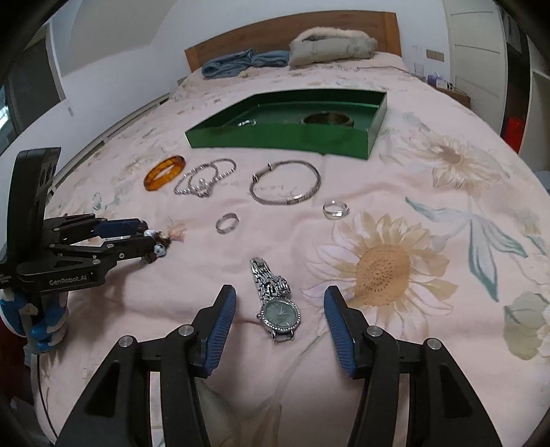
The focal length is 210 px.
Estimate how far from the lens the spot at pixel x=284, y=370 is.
0.092 meters
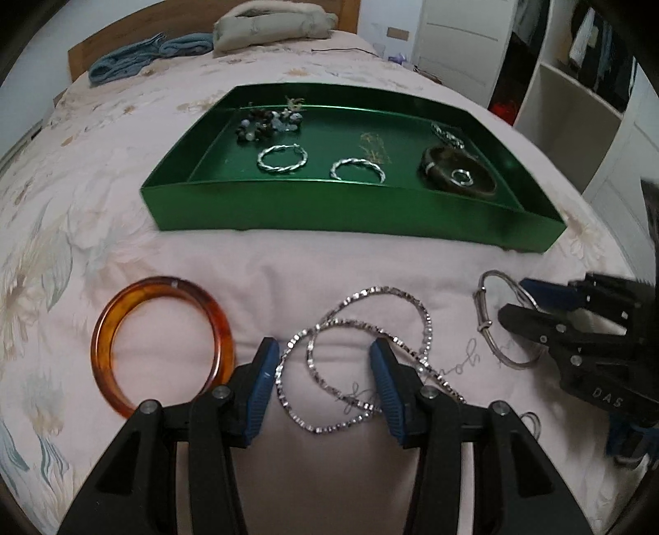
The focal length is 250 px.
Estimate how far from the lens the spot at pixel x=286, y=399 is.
0.089 meters
